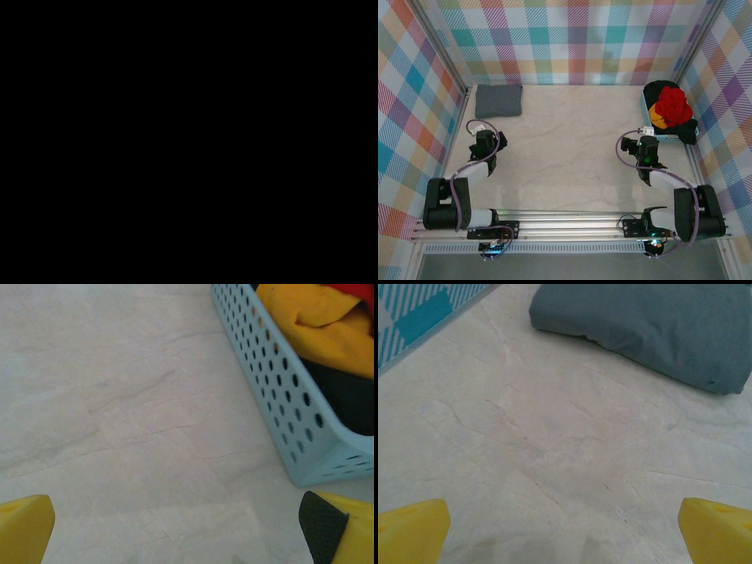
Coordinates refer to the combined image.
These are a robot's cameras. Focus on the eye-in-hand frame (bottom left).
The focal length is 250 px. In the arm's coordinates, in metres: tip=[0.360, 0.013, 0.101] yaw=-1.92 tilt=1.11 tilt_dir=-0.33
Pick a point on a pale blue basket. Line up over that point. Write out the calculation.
Pale blue basket: at (270, 379)
Going straight down, the gripper lands at: (181, 548)
Error right in the picture ≈ 0.071 m
Error up in the picture ≈ 0.104 m
Picture right, in the arm's axes = (cos(yaw), sin(yaw)) = (cos(-1.92), sin(-1.92)) = (-0.342, -0.940)
Picture up, in the arm's axes = (-sin(yaw), cos(yaw)) = (0.940, -0.342)
Move = error right · picture right + error up · picture up = 0.071 · (-0.342, -0.940) + 0.104 · (0.940, -0.342) = (0.073, -0.102) m
Goal = tip + move = (0.360, 0.013) + (0.073, -0.102) = (0.433, -0.089) m
Distance to move = √(0.073² + (-0.102)²) = 0.125 m
Lined up to begin with (within 0.02 m)? 0.125 ≥ 0.02, so no
